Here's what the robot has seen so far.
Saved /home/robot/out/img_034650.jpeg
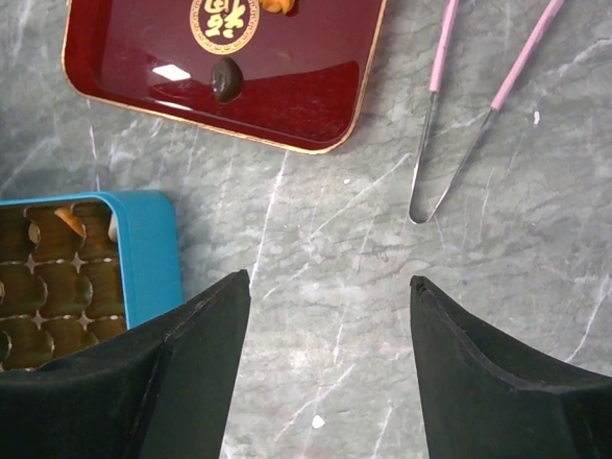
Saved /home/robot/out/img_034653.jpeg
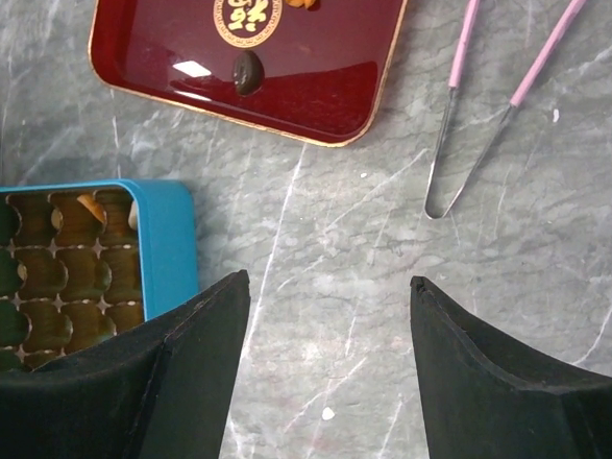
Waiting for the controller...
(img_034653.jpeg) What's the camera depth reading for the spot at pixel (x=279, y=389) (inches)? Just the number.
14
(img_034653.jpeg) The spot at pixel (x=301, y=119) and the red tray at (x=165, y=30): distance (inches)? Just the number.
5
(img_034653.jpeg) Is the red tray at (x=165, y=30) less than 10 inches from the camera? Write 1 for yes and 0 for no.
0
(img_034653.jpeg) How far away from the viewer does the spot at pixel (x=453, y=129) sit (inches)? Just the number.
12
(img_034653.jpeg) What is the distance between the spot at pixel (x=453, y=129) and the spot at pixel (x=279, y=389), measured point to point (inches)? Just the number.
9
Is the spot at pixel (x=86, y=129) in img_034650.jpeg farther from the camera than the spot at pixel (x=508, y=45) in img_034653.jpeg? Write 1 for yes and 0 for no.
1
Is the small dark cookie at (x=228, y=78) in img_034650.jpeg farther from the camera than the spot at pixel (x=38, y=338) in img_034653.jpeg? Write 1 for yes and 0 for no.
0
